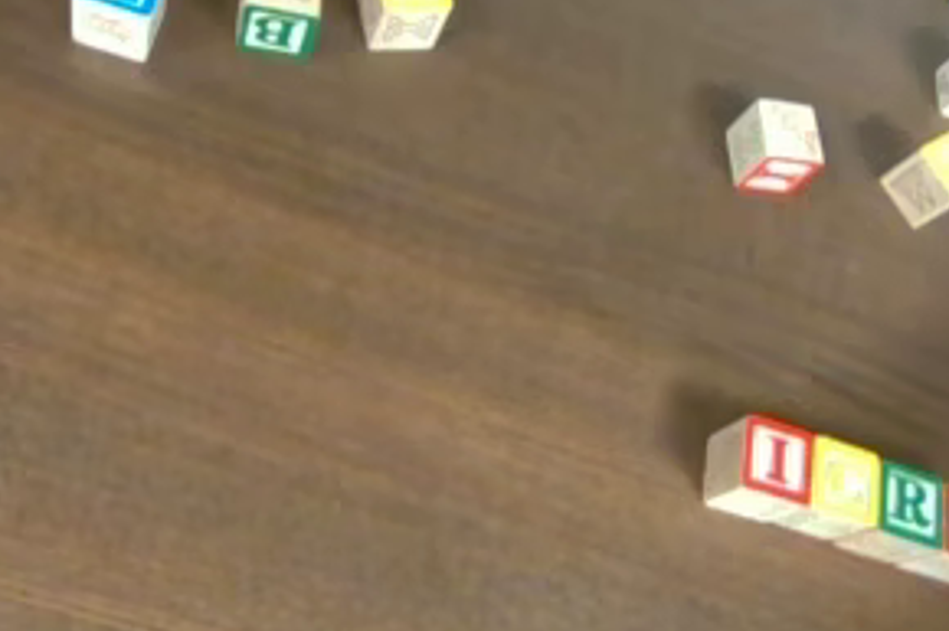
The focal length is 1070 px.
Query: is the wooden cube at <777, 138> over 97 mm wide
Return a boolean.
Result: false
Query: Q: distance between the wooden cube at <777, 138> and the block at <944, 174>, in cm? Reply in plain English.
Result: The estimated distance from the block at <944, 174> to the wooden cube at <777, 138> is 9.2 cm.
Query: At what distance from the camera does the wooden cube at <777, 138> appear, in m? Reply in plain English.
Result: The z-distance from the camera to the wooden cube at <777, 138> is 0.474 m.
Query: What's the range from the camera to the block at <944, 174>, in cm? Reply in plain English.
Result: The camera sees the block at <944, 174> at a depth of 50.0 cm.
